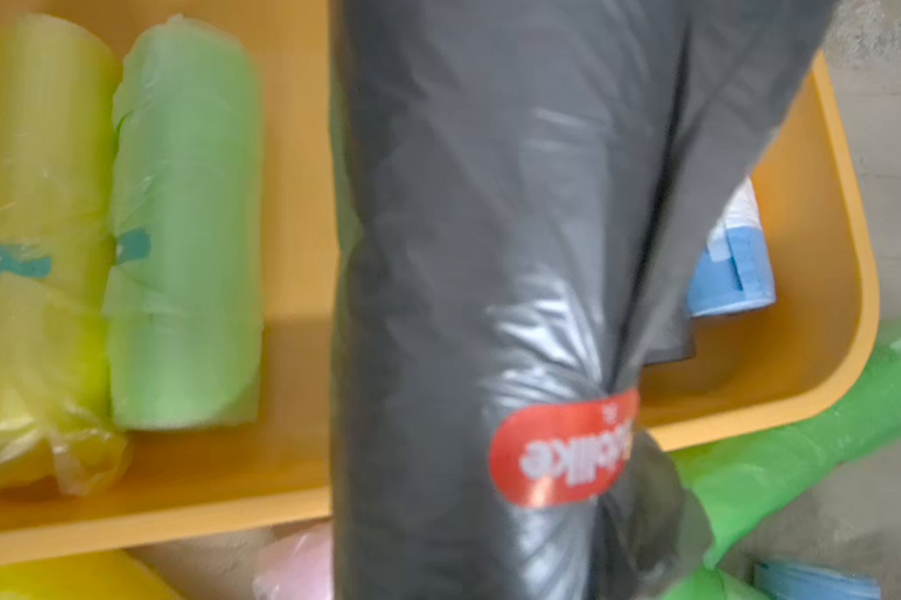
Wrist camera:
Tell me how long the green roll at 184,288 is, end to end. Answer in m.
approximately 0.13 m

